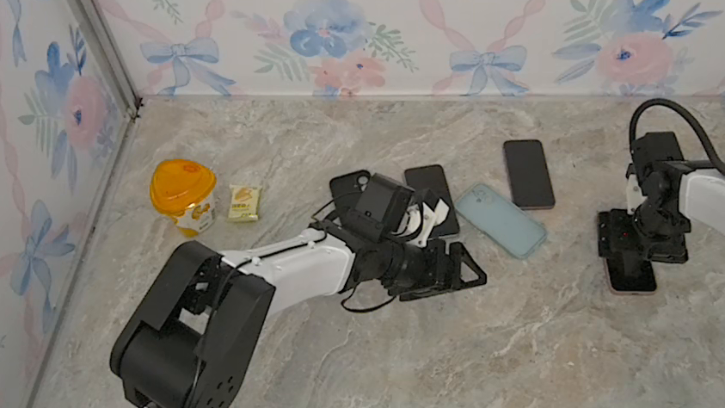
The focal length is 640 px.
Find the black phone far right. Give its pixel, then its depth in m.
(531, 187), 1.097 m
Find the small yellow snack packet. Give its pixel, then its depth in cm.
(242, 202), 106.4 cm
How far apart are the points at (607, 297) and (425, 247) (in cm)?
32.1
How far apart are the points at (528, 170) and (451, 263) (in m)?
0.350
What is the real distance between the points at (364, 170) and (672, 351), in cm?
56.0
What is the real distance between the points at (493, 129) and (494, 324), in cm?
39.2
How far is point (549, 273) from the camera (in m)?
1.006
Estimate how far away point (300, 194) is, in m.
1.098
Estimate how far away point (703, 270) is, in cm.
100.5
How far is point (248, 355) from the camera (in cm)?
49.8
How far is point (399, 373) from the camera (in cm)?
90.3
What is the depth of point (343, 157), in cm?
115.0
